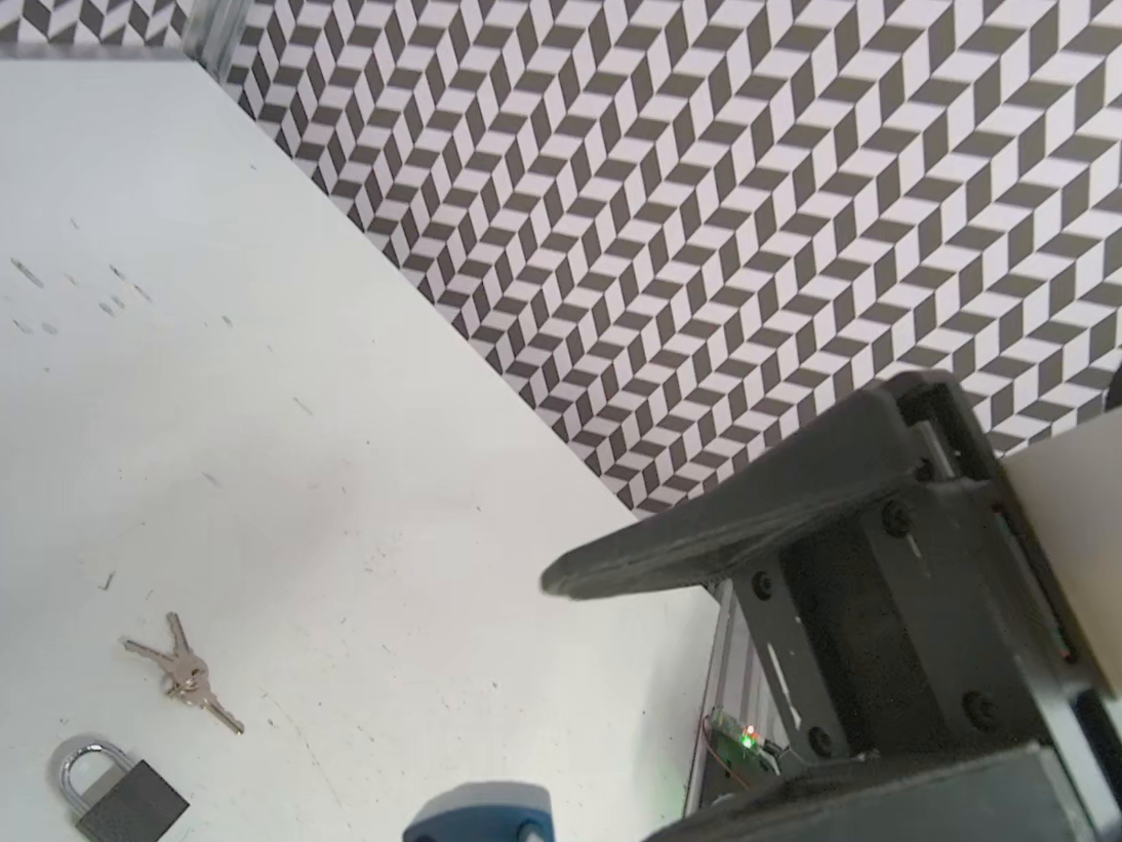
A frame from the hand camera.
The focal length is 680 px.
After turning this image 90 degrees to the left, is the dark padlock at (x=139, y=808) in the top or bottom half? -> bottom
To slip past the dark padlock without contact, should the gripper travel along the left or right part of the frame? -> right
